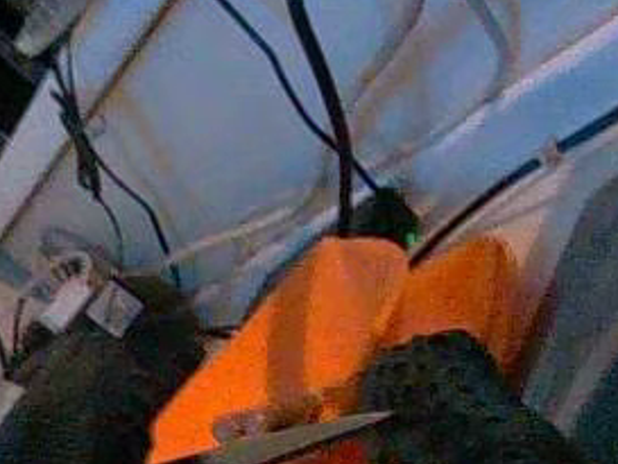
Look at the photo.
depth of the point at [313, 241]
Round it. Approx. 59 cm
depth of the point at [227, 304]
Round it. Approx. 71 cm
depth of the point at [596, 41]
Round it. Approx. 43 cm
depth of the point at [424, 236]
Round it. Approx. 51 cm
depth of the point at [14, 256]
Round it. Approx. 86 cm
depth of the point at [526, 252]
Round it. Approx. 41 cm
